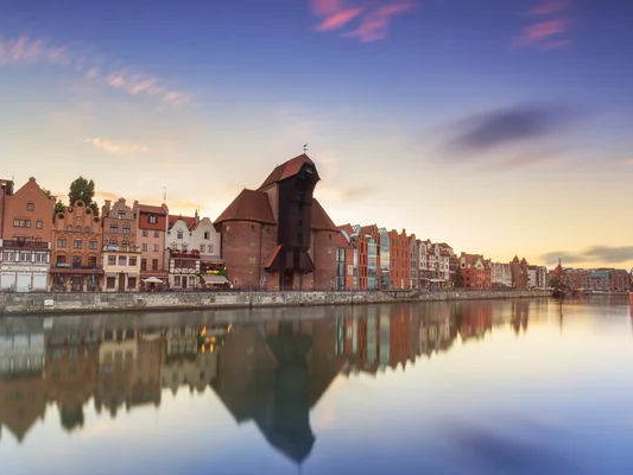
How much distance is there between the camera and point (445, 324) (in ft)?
136

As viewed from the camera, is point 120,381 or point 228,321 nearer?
point 120,381

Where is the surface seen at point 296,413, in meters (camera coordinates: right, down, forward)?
(-0.60, 5.28, 13.44)

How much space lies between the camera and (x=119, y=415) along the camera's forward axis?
1303cm

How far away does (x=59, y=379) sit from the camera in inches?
663

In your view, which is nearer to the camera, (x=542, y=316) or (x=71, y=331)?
(x=71, y=331)

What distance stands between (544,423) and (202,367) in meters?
13.5

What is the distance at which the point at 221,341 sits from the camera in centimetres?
2696

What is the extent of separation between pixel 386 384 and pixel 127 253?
42.6 m

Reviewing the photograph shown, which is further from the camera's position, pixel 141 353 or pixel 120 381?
pixel 141 353

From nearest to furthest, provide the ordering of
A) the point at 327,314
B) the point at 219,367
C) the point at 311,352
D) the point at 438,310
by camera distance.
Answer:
the point at 219,367 < the point at 311,352 < the point at 327,314 < the point at 438,310

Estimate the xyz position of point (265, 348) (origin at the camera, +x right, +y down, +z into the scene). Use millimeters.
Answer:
(-2815, 6131, 24811)

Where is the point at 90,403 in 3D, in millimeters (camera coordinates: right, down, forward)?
(-6925, 5087, 13907)

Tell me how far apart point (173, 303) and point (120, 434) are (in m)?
38.0

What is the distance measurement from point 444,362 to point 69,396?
16.4 m

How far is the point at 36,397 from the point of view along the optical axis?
14478mm

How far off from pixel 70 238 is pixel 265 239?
76.4 feet

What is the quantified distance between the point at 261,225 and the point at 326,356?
40101mm

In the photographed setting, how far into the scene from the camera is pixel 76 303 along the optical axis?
1662 inches

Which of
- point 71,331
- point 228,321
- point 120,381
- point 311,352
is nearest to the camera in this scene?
point 120,381

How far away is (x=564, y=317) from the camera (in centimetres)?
5397

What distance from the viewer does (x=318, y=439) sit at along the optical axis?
1138 centimetres

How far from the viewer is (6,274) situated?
44522mm
